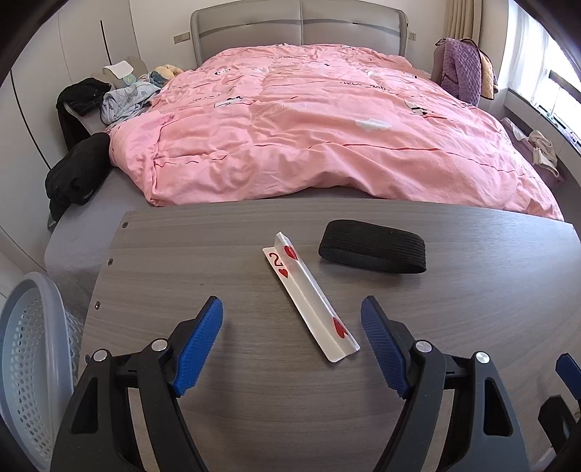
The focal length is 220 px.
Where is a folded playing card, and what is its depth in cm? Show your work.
Pixel: (308, 295)
Edge pixels: (295, 306), (321, 289)
Span in the image = sqrt((321 - 295)^2 + (306 - 289)^2) = 31 px
Physical span ≈ 1.7 cm
Distance = focal length * physical span / span in the image = 220 * 1.7 / 31 = 12.1 cm
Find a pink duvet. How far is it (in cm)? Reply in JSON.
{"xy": [327, 127], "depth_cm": 40.7}
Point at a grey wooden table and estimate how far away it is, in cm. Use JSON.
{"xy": [253, 399], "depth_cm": 10.2}
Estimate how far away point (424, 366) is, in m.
0.060
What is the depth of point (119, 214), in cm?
37.4
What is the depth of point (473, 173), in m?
0.330
